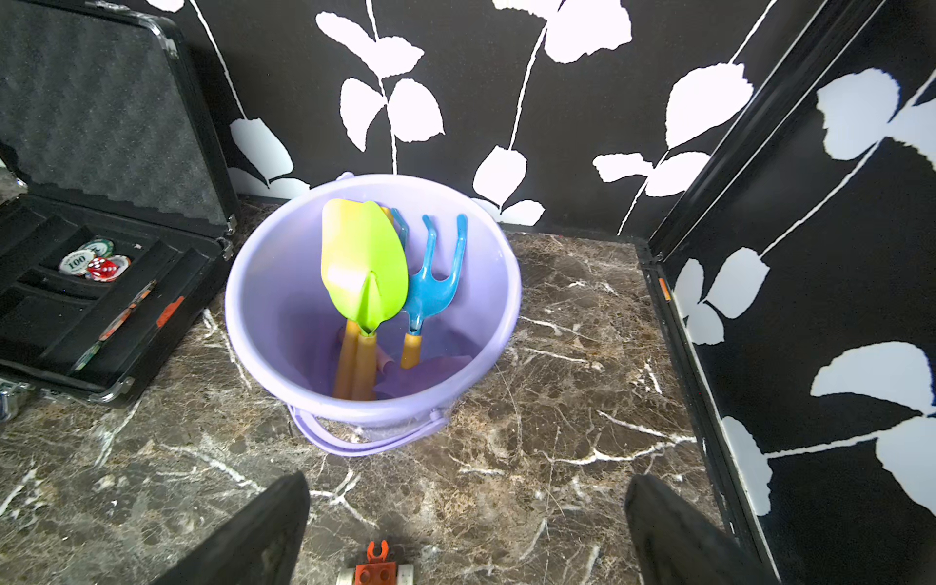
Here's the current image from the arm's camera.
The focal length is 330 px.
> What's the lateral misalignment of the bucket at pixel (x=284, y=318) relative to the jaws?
Left 152 mm
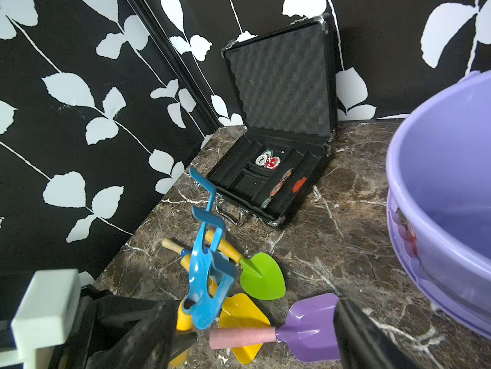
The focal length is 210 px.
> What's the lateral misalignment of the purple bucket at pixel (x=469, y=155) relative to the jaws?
Right 247 mm
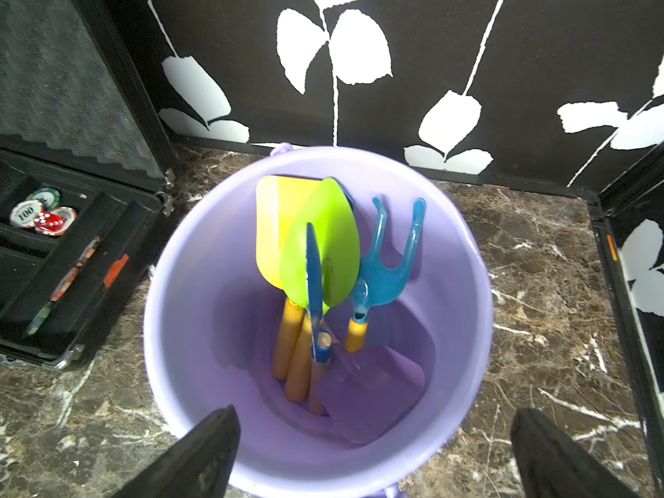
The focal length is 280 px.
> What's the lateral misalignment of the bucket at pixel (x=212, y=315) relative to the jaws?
Left 118 mm
